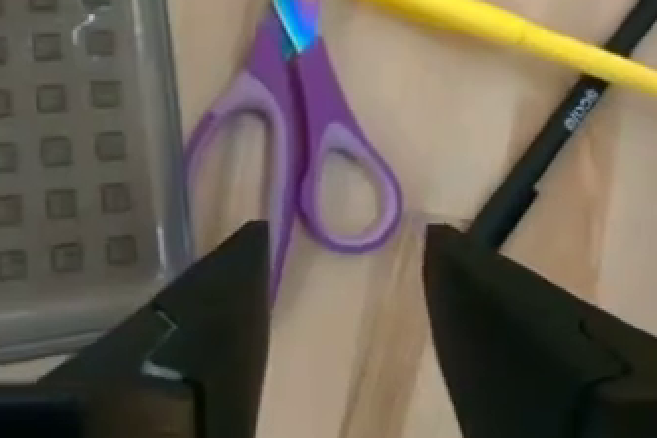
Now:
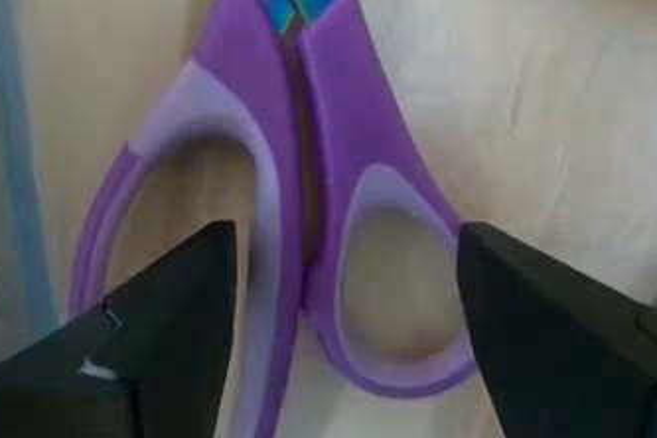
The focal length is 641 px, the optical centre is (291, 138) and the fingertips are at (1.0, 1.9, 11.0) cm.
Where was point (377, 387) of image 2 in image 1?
[338, 246]
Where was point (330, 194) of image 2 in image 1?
[311, 138]
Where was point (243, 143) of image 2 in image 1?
[266, 111]
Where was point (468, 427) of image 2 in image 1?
[389, 273]
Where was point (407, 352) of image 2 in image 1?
[353, 221]
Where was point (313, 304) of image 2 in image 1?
[302, 200]
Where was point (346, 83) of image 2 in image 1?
[319, 83]
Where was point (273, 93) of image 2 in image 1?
[283, 87]
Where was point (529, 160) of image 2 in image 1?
[414, 126]
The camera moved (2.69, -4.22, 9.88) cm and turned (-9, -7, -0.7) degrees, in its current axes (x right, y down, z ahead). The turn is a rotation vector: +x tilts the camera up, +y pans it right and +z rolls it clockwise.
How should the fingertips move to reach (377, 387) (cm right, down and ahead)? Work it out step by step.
Match in image 1: (338, 246)
Lens distortion: small
Corrected for the turn = (338, 246) rotated by (9, 7, 0.7) degrees = (416, 146)
Disparity in y = 146 - 387 = -241 px
Pixels from centre = 146 - 138 = 8 px
Depth = (focal length * move down - pixels from centre * move ahead) / disparity = (641 * (-4.22) - 8 * 9.88) / (-241) = (-2705.02 - 79.04) / (-241) = -2784.06 / (-241) = 11.6 cm
Right of the camera = (x - centre x) * depth / focal length = (377 - 291) * 11.6 / 641 = 1.6 cm
Down from the camera = (y - centre y) * depth / focal length = (387 - 138) * 11.6 / 641 = 4.5 cm
From the fingertips = (right, down, depth) - fingertips = (1.6, 4.5, 11.6) - (1.0, 1.9, 11.0) = (0.6, 2.6, 0.6) cm
Between the fingers? no
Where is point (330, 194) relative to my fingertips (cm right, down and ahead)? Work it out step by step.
Match in image 1: (311, 138)
Lens distortion: small
Corrected for the turn = (311, 138) rotated by (9, 7, 0.7) degrees = (392, 37)
Disparity in y = 37 - 194 = -157 px
Pixels from centre = 37 - 138 = -101 px
Depth = (focal length * move down - pixels from centre * move ahead) / disparity = (641 * (-4.22) - (-101) * 9.88) / (-157) = (-2705.02 - (-997.88)) / (-157) = -1707.14 / (-157) = 10.9 cm
Right of the camera = (x - centre x) * depth / focal length = (330 - 291) * 10.9 / 641 = 0.7 cm
Down from the camera = (y - centre y) * depth / focal length = (194 - 138) * 10.9 / 641 = 1.0 cm
From the fingertips = (right, down, depth) - fingertips = (0.7, 1.0, 10.9) - (1.0, 1.9, 11.0) = (-0.3, -0.9, -0.1) cm
Between the fingers? yes
